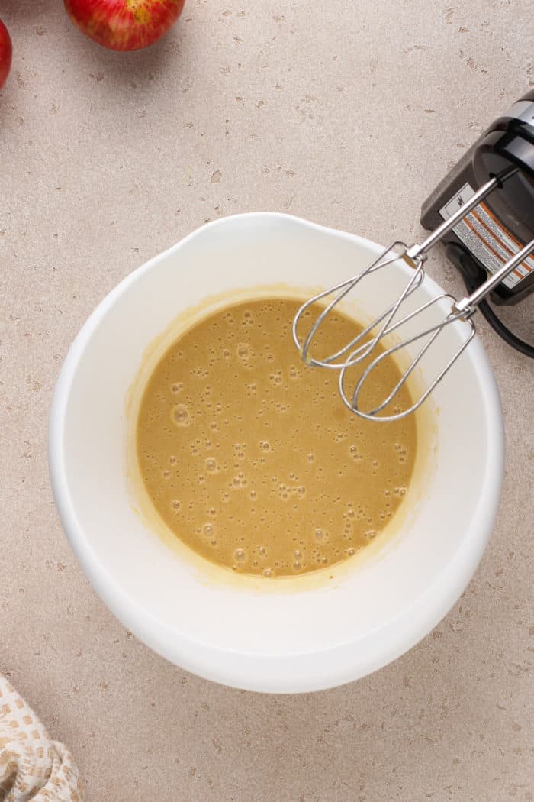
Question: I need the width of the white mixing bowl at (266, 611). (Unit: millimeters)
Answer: Approx. 249 mm.

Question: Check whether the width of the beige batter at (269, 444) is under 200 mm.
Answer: Yep.

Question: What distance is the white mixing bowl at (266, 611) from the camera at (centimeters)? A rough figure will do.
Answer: Approx. 60 cm.

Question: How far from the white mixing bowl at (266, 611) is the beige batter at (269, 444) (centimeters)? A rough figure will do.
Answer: Approx. 9 cm.

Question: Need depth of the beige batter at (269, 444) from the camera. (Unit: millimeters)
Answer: Approx. 611 mm.

